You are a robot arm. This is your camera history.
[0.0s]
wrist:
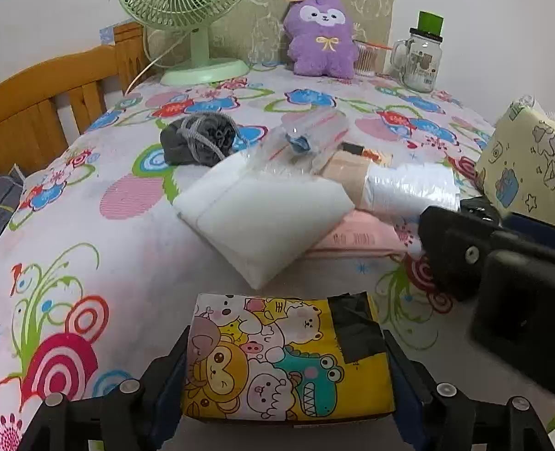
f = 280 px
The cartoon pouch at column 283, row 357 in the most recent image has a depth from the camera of 8.9 cm.
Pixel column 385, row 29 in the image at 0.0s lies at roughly 52.3 cm from the camera.
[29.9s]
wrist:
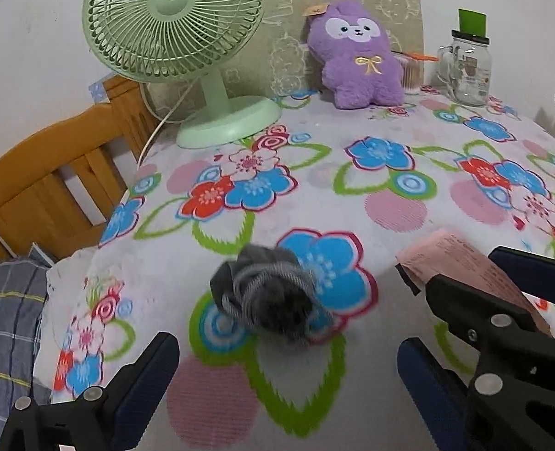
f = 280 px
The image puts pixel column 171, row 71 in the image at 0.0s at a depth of 45.6 cm.
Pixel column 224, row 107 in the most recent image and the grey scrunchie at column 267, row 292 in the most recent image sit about 35.0 cm from each other.
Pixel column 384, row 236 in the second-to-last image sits 16.4 cm from the camera.
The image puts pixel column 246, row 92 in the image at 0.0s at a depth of 38.4 cm.
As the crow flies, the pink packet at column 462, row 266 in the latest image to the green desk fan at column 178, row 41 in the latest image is 33.0 cm.
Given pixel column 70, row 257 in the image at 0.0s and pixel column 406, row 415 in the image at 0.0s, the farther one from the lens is pixel column 70, row 257 in the image at 0.0s.
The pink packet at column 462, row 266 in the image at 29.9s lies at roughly 11.2 cm from the camera.
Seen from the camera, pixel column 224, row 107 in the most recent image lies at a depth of 40.5 cm.
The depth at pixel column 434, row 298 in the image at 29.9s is 10.2 cm.
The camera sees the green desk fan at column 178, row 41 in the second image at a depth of 25.2 cm.
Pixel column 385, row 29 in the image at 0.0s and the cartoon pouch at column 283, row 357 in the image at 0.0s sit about 72.7 cm from each other.
